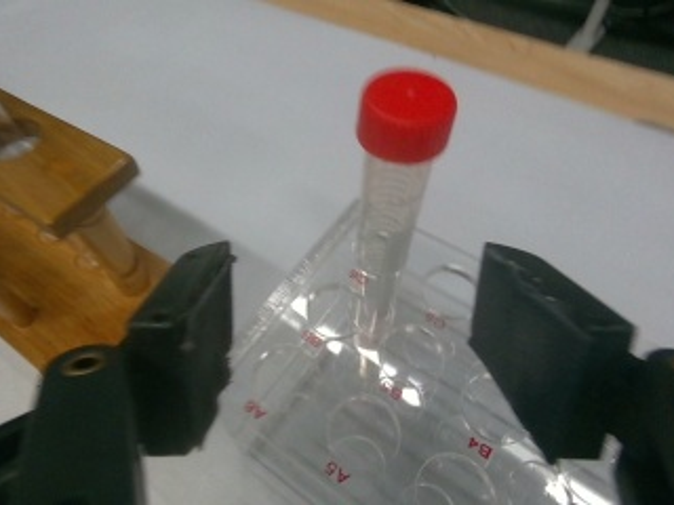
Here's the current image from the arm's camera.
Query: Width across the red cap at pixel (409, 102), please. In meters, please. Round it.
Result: 0.02 meters or so.
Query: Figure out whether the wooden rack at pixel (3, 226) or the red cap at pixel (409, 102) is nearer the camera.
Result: The red cap, I think.
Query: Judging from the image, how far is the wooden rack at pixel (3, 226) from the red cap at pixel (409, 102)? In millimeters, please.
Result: Around 222 millimeters, point to point.
